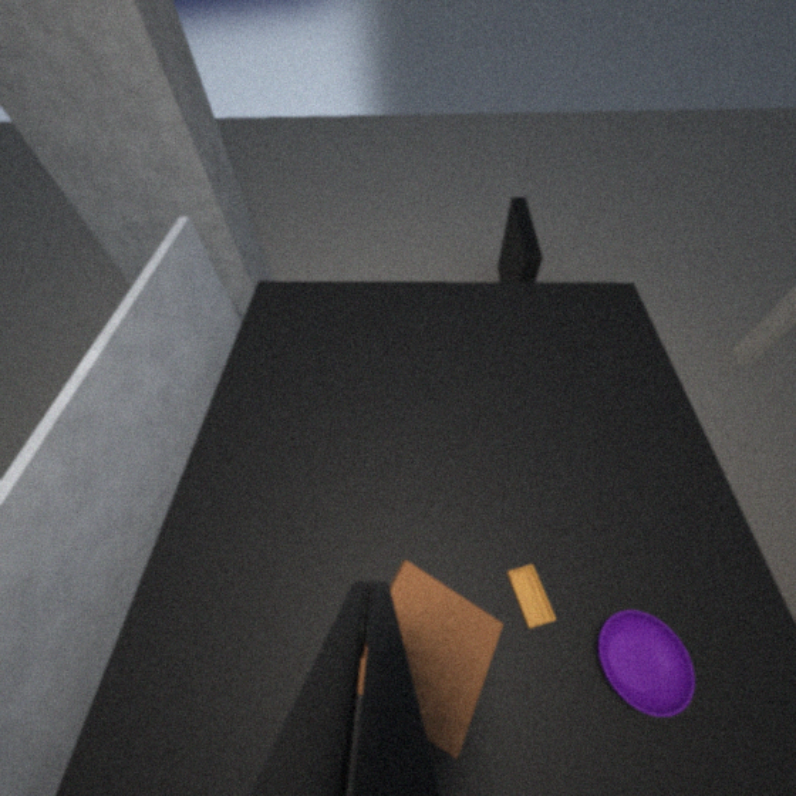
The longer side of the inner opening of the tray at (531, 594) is 6.4 centimetres.
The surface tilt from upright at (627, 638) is 87 deg.
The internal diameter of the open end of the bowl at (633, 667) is 9.9 centimetres.
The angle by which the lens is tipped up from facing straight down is 35 deg.
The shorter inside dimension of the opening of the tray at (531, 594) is 3.1 centimetres.
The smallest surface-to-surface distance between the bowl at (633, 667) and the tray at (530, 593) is 4.9 centimetres.
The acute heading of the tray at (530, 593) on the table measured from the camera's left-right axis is 76 deg.
